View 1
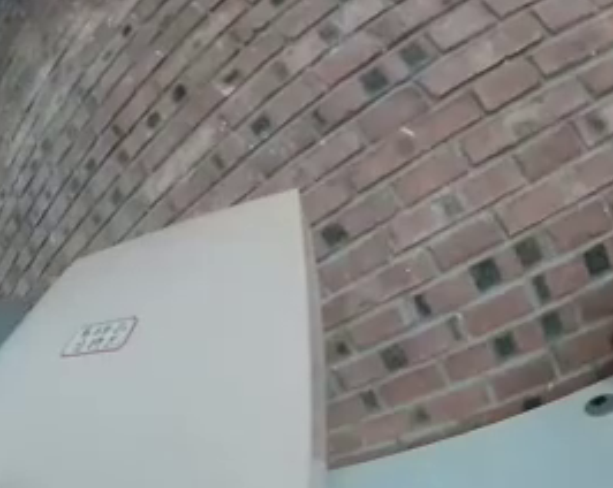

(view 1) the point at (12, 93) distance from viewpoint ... 33.1 inches.
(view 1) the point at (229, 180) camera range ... 26.5 inches.
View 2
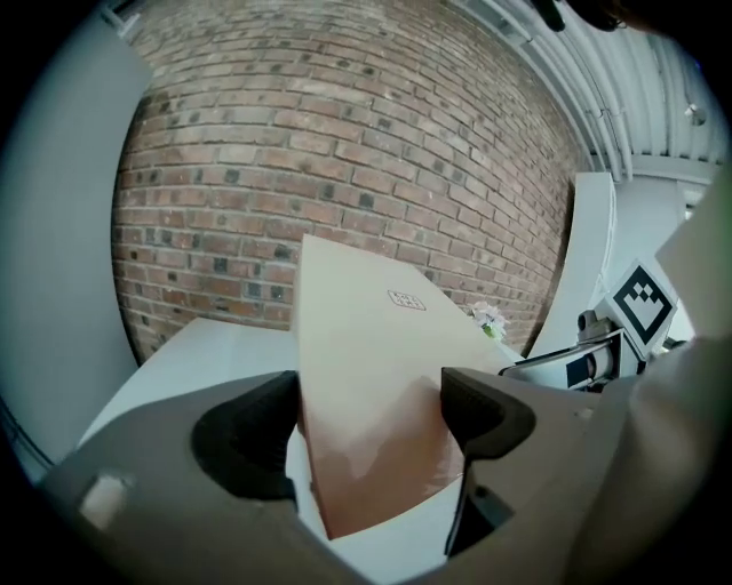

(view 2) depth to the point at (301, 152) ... 13.7 inches.
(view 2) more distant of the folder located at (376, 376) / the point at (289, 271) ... The point at (289, 271).
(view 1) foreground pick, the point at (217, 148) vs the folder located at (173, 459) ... The folder located at (173, 459).
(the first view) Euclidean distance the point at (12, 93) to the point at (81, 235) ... 22.3 inches.
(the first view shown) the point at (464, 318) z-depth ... 22.7 inches.
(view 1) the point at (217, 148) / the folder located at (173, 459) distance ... 26.1 inches.
